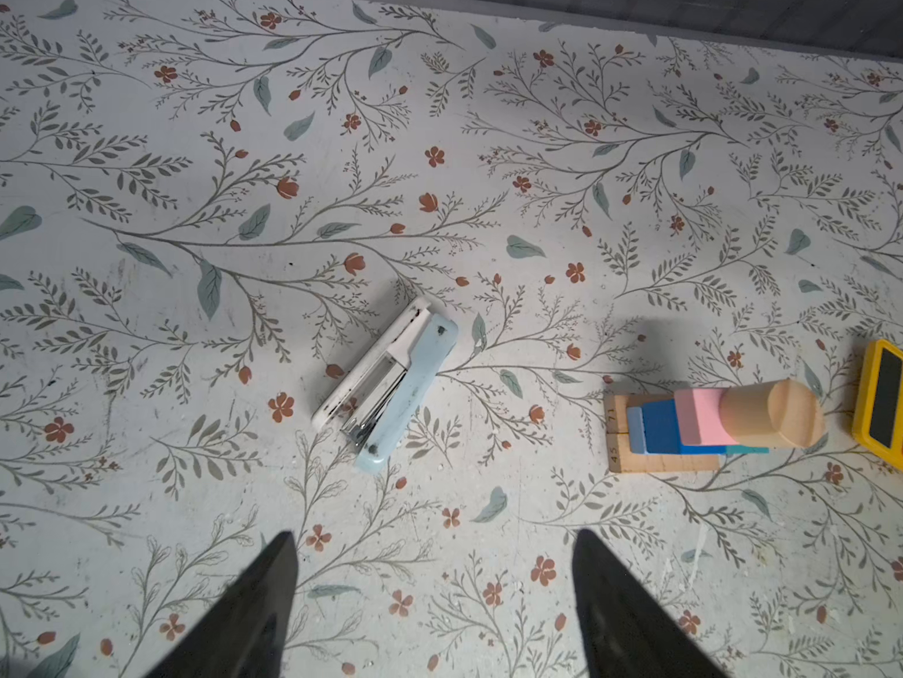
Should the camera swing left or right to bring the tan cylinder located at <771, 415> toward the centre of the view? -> Right.
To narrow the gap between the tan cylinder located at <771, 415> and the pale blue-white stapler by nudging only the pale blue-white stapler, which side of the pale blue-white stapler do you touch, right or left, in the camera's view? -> Left.
